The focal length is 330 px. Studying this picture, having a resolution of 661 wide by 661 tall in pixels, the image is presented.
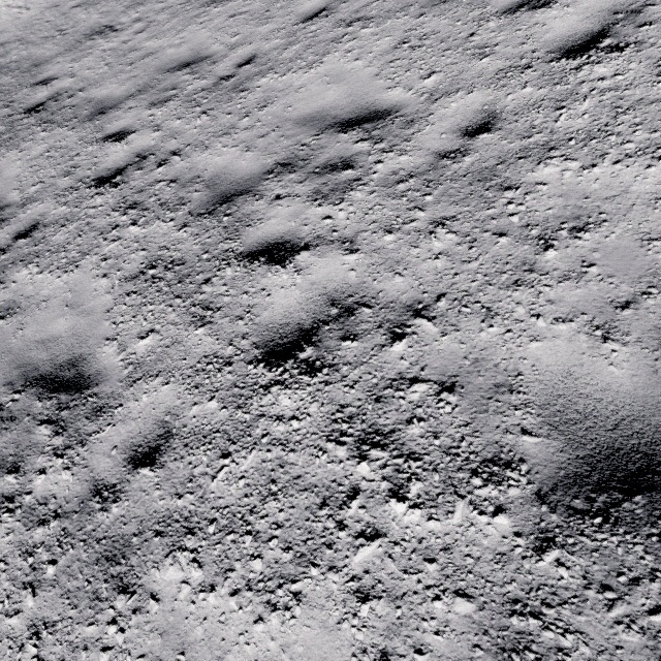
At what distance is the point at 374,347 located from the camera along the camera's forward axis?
2.48 meters

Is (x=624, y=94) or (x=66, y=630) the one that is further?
(x=624, y=94)

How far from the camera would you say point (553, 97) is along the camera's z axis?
3090 millimetres

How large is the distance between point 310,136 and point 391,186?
141 centimetres

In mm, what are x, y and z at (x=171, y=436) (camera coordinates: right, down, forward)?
(-1235, 825, 2574)

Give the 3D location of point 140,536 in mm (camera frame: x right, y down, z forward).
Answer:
(-1312, 1426, 2287)

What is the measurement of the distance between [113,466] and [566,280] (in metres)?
3.66

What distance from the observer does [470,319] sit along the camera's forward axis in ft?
7.82

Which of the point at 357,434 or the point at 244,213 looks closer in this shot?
the point at 357,434

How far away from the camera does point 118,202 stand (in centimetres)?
430

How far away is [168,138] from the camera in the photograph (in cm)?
475

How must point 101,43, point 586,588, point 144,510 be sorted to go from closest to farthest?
point 586,588 < point 144,510 < point 101,43

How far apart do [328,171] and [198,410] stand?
270 cm

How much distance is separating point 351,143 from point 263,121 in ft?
4.76

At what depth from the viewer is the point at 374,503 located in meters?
2.02

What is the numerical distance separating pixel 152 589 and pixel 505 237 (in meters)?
3.52

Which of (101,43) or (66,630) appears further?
(101,43)

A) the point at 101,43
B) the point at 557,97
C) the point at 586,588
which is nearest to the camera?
the point at 586,588

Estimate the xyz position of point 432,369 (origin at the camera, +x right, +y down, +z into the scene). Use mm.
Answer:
(706, 269, 2295)

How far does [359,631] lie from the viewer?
177 cm

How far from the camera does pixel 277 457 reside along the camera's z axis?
2.29 m

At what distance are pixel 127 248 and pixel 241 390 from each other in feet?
8.14

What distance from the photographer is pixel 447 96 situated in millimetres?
3514
